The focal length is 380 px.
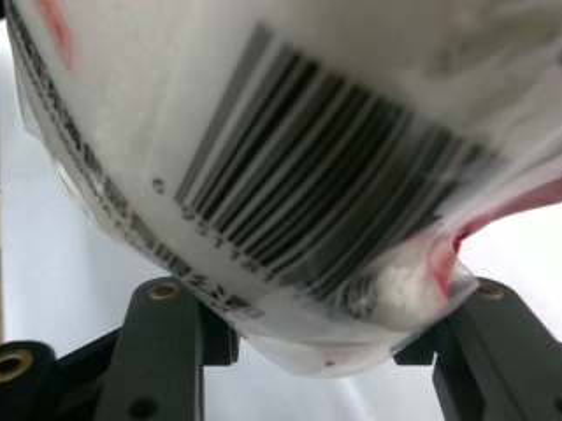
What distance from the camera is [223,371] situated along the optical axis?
142 millimetres

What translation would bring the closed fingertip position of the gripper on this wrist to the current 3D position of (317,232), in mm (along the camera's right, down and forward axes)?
(-2, -4, -67)

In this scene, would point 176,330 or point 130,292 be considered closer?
point 176,330

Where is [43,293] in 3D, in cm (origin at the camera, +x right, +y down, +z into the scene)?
(-10.7, 3.8, 16.8)

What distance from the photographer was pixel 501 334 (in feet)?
0.201

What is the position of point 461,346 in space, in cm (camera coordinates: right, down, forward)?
(3.0, 2.3, 6.5)

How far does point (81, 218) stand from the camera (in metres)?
0.190

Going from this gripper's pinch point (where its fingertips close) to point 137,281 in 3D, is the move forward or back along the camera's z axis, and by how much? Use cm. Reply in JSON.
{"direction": "forward", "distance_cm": 5.5}

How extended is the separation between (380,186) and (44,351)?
0.058 m

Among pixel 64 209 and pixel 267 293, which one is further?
pixel 64 209

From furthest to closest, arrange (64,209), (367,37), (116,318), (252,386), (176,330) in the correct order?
(64,209) → (116,318) → (252,386) → (176,330) → (367,37)

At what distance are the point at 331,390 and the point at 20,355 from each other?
0.344ft

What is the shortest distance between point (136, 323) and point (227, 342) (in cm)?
2.1

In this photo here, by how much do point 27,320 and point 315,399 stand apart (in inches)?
4.97

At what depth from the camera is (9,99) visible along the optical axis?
0.832ft

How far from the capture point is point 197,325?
6.8 centimetres

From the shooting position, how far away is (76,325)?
0.518 feet

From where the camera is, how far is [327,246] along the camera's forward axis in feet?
0.154

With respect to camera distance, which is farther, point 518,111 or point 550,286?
point 550,286

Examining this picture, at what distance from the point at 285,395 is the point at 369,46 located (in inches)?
5.11

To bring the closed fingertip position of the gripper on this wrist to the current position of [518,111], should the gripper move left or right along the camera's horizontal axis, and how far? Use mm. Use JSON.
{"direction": "right", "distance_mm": 17}

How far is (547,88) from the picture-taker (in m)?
0.036

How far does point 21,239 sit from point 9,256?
0.033 feet

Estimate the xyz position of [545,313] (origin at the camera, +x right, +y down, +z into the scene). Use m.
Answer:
(0.099, 0.039, 0.145)

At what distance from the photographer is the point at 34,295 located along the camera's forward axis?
168mm

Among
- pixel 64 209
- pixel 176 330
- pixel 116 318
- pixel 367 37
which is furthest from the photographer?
pixel 64 209

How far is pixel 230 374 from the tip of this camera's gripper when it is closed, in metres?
0.066
